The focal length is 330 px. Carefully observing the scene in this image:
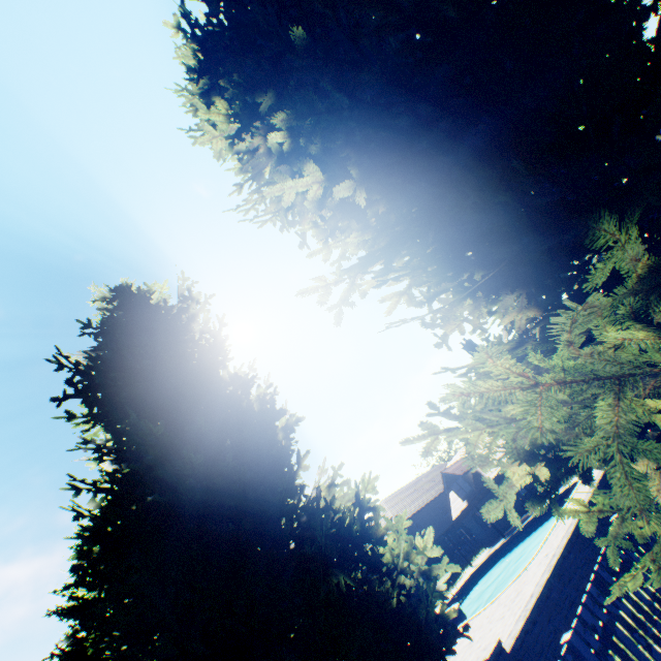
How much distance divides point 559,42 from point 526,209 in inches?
43.4

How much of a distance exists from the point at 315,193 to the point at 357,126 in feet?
2.58

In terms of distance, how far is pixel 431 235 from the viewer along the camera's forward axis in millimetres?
2732

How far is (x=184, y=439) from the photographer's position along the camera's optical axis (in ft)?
17.9

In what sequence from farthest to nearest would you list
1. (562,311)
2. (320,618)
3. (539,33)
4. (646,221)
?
(320,618) > (646,221) > (539,33) > (562,311)

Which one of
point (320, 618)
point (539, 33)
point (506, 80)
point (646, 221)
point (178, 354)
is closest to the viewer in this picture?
point (539, 33)

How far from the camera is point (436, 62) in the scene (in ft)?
7.04

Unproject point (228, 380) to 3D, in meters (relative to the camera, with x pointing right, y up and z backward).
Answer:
(-2.00, -0.98, -6.50)

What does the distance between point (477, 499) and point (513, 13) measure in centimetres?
3254

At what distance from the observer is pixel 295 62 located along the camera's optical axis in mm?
3562

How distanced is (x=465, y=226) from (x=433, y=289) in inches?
27.6

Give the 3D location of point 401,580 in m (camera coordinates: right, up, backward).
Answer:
(1.06, -3.75, -4.95)

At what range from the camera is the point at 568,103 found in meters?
2.44

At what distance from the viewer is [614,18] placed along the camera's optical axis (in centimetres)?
238

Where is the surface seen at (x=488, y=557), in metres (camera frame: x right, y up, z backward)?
(12.20, -17.57, -25.61)

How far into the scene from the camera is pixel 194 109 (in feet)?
19.0

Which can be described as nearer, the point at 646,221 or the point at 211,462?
the point at 646,221

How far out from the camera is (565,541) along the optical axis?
796 cm

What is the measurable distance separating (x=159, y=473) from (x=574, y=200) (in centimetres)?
562

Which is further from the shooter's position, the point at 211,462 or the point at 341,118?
the point at 211,462

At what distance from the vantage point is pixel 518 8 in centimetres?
208

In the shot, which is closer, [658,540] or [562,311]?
[562,311]

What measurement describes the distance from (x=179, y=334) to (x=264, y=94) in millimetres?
5767
